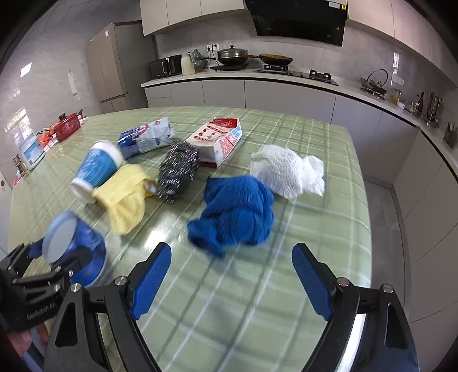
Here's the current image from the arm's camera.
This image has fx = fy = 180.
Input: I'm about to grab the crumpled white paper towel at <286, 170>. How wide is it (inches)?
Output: 1.9 in.
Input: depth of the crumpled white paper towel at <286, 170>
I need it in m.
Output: 0.166 m.
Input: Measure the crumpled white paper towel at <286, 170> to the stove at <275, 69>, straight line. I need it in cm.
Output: 158.3 cm.
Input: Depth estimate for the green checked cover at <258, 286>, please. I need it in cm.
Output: 13.1 cm.
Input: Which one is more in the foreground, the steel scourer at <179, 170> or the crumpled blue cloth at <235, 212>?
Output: The crumpled blue cloth.
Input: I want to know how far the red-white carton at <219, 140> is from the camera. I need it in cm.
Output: 22.8 cm.
